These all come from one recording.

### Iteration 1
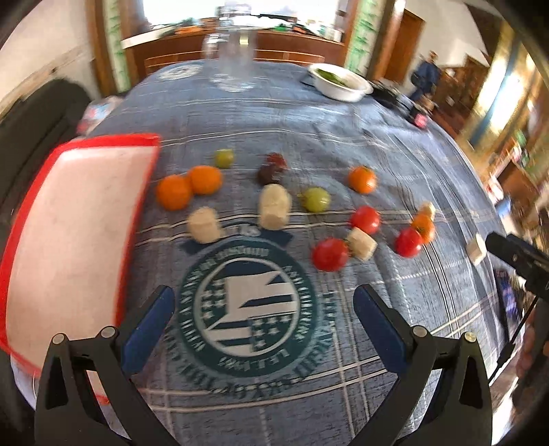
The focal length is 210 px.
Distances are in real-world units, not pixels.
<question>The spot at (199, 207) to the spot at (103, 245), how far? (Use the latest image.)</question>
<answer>Approx. 0.113 m</answer>

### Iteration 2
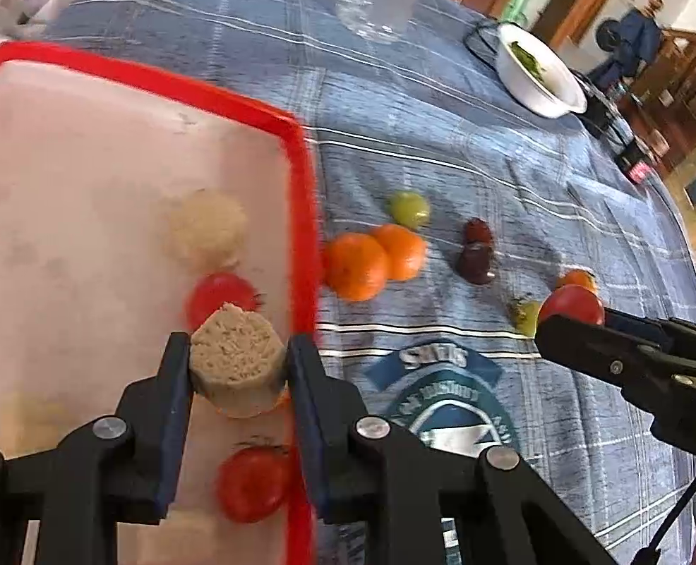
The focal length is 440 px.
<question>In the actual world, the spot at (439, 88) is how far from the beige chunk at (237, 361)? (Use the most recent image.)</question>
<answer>Approx. 0.406 m</answer>

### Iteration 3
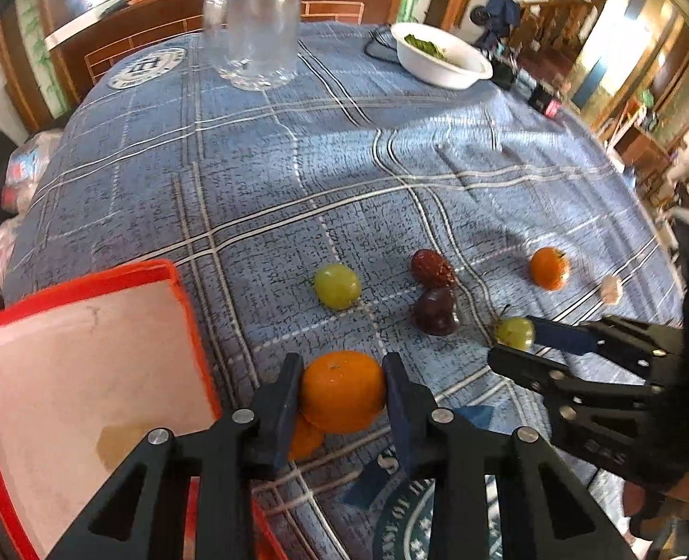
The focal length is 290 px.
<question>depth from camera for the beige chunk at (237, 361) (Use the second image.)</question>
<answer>Approx. 0.107 m</answer>
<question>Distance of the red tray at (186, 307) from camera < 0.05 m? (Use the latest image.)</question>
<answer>No</answer>

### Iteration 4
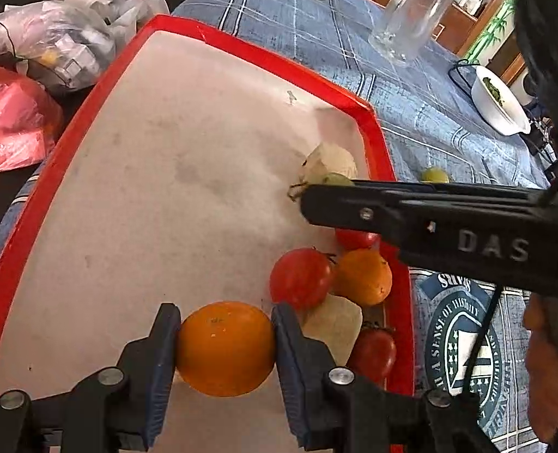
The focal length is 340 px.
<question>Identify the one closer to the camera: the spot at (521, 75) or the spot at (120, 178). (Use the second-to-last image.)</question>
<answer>The spot at (120, 178)</answer>
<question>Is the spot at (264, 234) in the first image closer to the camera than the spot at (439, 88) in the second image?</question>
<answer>Yes</answer>
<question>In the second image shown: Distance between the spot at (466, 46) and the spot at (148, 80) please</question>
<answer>Approx. 0.475 m</answer>
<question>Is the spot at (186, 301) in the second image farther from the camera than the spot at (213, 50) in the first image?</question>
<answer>No</answer>
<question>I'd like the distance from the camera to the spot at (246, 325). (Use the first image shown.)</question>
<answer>Approx. 0.155 m</answer>
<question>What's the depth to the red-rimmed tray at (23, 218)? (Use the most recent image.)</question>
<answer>Approx. 0.109 m</answer>
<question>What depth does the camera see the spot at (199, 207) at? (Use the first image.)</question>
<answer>Approx. 0.211 m</answer>
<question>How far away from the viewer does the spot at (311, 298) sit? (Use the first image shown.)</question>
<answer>Approx. 0.171 m</answer>
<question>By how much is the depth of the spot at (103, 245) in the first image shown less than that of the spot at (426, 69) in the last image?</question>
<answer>0.328 m</answer>
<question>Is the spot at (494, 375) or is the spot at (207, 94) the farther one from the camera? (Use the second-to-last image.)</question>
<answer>The spot at (207, 94)</answer>
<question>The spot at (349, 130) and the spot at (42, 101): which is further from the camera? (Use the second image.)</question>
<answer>The spot at (349, 130)</answer>
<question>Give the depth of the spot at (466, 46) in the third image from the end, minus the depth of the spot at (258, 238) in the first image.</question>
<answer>0.334 m</answer>
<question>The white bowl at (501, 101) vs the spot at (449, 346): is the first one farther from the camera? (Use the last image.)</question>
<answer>Yes</answer>
